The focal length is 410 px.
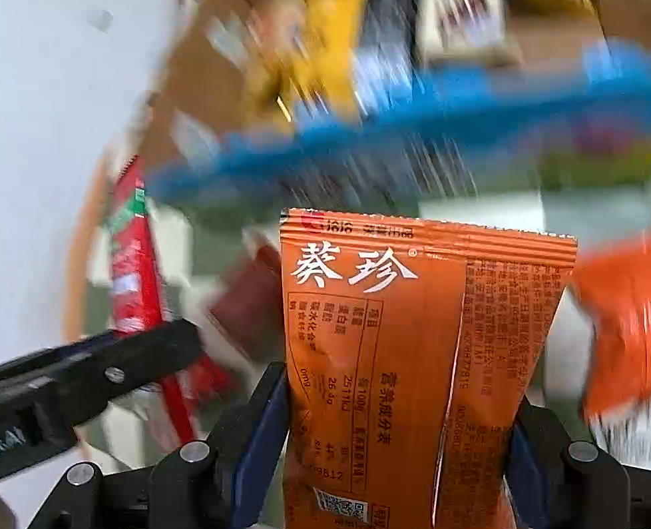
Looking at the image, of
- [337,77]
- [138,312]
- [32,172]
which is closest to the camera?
[138,312]

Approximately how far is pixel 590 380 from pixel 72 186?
3.833 feet

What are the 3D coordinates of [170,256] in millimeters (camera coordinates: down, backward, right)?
(-9, -465, -184)

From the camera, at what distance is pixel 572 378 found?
0.219m

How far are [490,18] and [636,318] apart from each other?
24.6cm

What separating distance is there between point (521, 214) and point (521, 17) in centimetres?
17.5

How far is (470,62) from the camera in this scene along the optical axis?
0.283 meters

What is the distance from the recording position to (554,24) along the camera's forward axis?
258 mm

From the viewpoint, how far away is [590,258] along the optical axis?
0.222 m

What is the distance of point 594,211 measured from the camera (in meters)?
0.231

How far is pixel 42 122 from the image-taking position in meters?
0.876

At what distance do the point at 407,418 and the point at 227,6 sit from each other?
0.443 metres

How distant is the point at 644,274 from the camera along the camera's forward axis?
0.198 m

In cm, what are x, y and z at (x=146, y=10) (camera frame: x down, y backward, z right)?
(-84.5, -112.1, -64.4)

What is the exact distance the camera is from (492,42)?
0.262m

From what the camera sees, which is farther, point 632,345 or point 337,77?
point 337,77

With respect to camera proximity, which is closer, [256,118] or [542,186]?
[542,186]

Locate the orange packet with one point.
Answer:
(424, 366)
